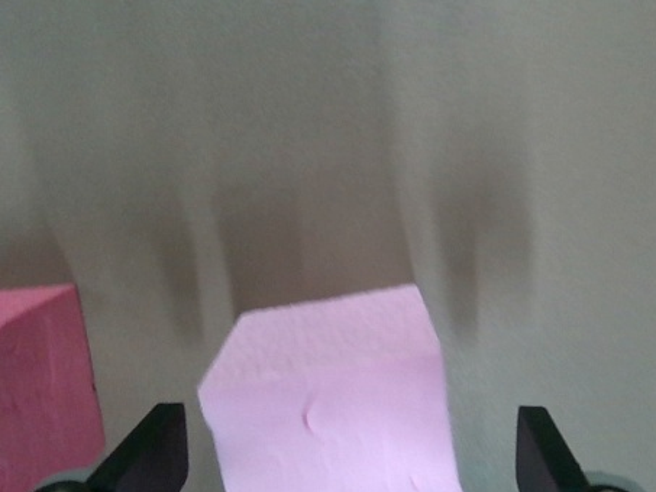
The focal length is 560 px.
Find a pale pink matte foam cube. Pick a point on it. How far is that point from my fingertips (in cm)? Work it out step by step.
Where the fingertips would meet: at (351, 438), depth ≈ 16.4 cm
Pale pink matte foam cube: at (332, 439), depth ≈ 13.0 cm
Forward = object depth − fingertip depth = 13.0 − 16.4 = -3.4 cm
Right of the fingertips ≈ -0.2 cm
Down from the fingertips ≈ -1.3 cm
Total distance = √(forward² + right² + down²) = √((-3.4)² + (-0.2)² + (-1.3)²) = 3.6 cm
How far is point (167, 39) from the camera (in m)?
0.174
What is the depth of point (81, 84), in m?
0.175
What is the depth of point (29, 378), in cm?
15.9
